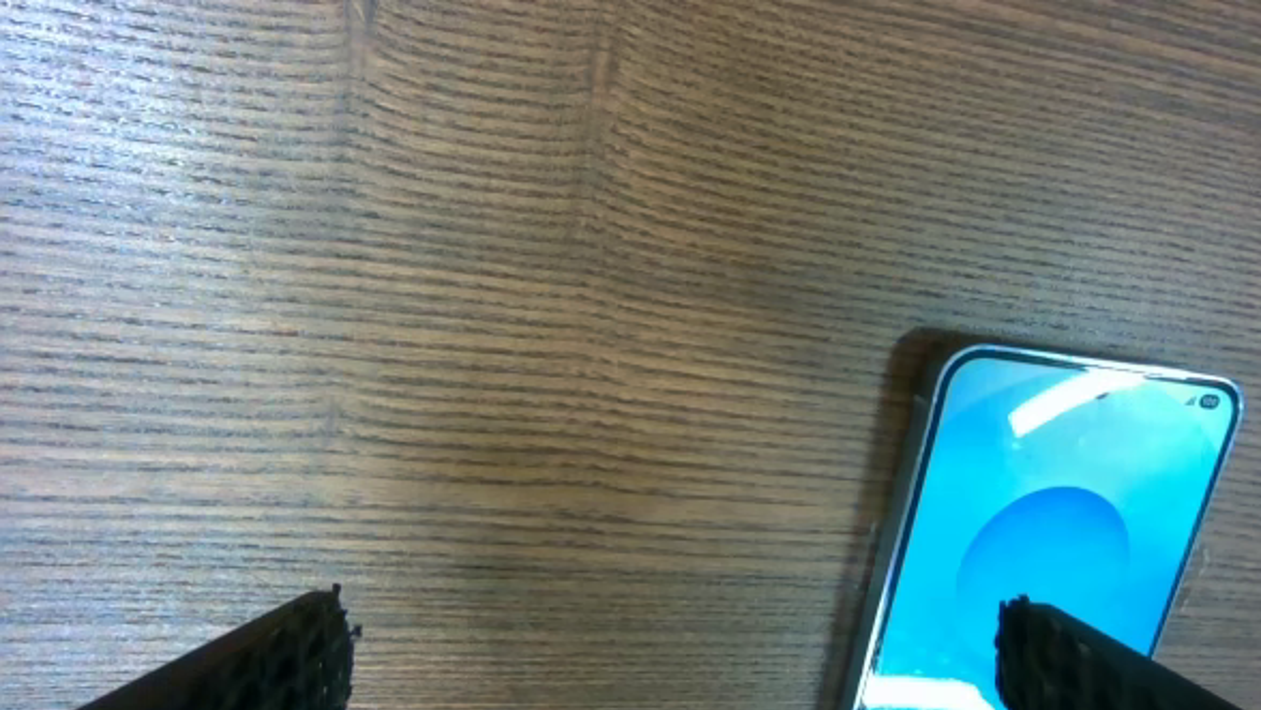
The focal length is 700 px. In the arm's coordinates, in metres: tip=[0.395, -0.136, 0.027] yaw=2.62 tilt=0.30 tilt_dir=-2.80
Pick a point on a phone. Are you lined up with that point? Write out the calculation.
Phone: at (1069, 447)
Where the gripper would land: (644, 520)
Error right in the picture ≈ 0.084 m
Error up in the picture ≈ 0.012 m
Picture right, in the arm's axes = (cos(yaw), sin(yaw)) = (cos(2.62), sin(2.62)) = (-0.867, 0.498)
Picture up, in the arm's axes = (-sin(yaw), cos(yaw)) = (-0.498, -0.867)
Move = error right × picture right + error up × picture up = 0.084 × (-0.867, 0.498) + 0.012 × (-0.498, -0.867) = (-0.079, 0.031) m
Target = tip + move = (0.395, -0.136) + (-0.079, 0.031) = (0.316, -0.105) m
Length of the move = √((-0.079)² + 0.031²) = 0.085 m
Lined up (within 0.02 m)? 0.085 ≥ 0.02, so no
